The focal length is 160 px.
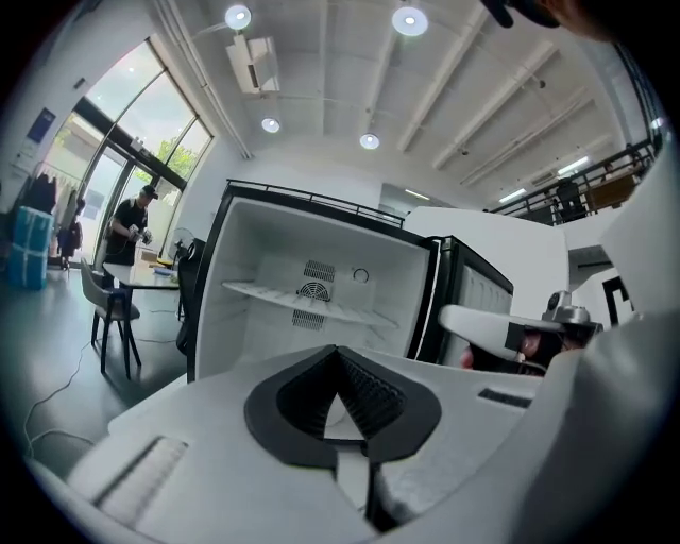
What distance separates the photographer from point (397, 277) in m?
0.356

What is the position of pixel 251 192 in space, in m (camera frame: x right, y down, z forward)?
(-0.152, -0.133, 0.242)

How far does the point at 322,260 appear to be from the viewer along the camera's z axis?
45.1 cm

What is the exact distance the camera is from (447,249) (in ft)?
0.793

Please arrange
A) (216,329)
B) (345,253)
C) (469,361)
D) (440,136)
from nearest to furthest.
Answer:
(469,361)
(216,329)
(345,253)
(440,136)

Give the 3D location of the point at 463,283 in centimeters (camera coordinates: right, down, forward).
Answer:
(21.8, 2.4, 23.9)

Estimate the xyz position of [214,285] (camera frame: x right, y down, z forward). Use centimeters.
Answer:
(-21.8, 2.7, 23.8)

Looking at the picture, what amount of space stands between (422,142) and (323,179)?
3200mm

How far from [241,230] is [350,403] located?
1.071 ft

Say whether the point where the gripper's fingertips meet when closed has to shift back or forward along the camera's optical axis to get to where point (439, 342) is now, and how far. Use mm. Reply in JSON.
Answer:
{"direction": "forward", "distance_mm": 111}

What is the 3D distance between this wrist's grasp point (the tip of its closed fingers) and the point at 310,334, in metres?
0.371

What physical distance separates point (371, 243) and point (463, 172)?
645.4cm

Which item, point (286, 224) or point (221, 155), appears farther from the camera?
point (221, 155)

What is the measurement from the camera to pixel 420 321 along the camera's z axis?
260 mm

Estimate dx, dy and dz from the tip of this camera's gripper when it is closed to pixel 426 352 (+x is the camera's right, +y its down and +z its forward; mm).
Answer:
(137, 84, 120)

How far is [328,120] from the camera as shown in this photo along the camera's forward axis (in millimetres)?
3637

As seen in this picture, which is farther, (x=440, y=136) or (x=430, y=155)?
(x=430, y=155)

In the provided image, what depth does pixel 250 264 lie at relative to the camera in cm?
36.4

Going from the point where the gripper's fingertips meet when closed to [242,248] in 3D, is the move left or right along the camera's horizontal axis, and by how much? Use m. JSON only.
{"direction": "left", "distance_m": 0.213}

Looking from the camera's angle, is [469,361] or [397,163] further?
[397,163]

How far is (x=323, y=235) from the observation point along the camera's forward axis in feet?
1.040

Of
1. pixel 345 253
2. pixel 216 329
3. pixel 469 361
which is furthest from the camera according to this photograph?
pixel 345 253

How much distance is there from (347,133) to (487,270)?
5.577m

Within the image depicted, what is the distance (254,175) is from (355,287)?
5.402m

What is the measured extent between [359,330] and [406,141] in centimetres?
544.3

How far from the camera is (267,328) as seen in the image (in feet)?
1.392

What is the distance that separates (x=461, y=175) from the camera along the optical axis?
4.268m
